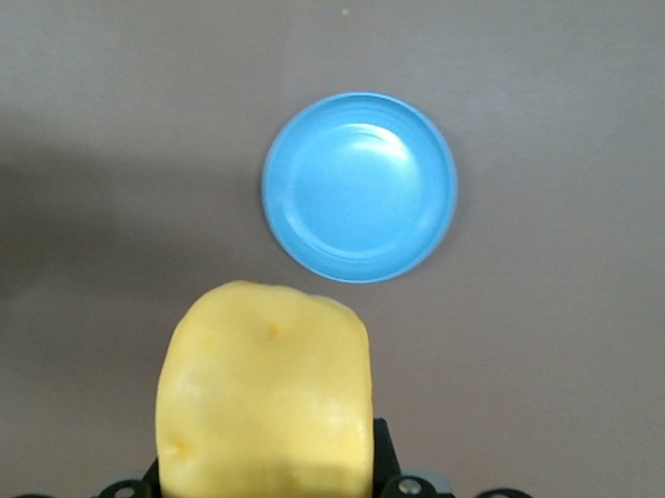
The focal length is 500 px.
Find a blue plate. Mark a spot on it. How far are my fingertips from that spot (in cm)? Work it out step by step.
Where the fingertips would meet: pixel (282, 441), depth: about 16.4 cm
Blue plate: pixel (359, 170), depth: about 52.7 cm
Forward = object depth - fingertip depth = 52.7 - 16.4 = 36.3 cm
Right of the fingertips: about 5.7 cm
Down from the fingertips: about -15.4 cm
Total distance = sqrt(forward^2 + right^2 + down^2) = sqrt(36.3^2 + 5.7^2 + (-15.4)^2) = 39.8 cm
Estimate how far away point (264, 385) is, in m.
0.124
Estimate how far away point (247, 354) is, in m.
0.128
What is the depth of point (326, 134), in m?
0.520
